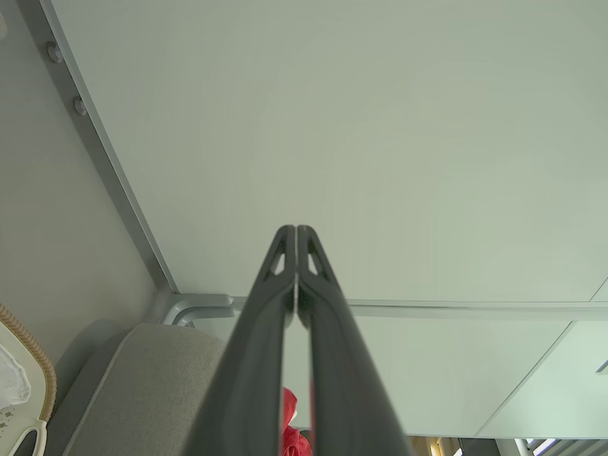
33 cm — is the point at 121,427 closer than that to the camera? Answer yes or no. no
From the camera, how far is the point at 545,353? 95.8 cm
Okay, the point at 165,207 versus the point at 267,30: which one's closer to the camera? the point at 267,30
